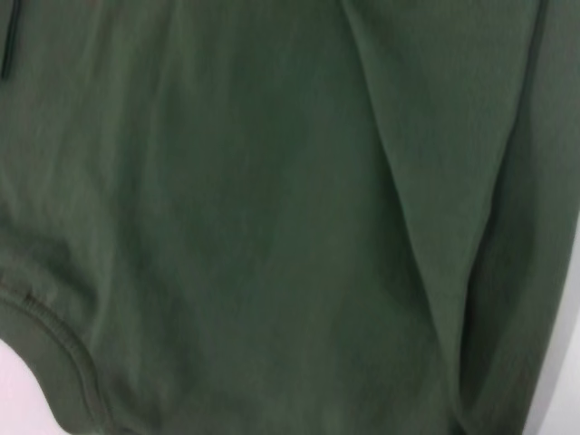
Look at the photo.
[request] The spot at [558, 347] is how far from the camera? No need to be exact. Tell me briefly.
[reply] The spot at [558, 347] lies at roughly 0.19 meters from the camera.
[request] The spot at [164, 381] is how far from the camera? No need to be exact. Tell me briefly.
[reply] The spot at [164, 381] lies at roughly 0.24 meters from the camera.
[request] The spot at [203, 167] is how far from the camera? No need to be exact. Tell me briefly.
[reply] The spot at [203, 167] lies at roughly 0.25 meters from the camera.
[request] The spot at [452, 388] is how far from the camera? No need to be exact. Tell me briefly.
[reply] The spot at [452, 388] lies at roughly 0.19 meters from the camera.
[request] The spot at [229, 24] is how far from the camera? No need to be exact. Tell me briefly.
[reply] The spot at [229, 24] lies at roughly 0.26 meters from the camera.
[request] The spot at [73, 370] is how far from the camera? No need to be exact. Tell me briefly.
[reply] The spot at [73, 370] lies at roughly 0.26 meters from the camera.
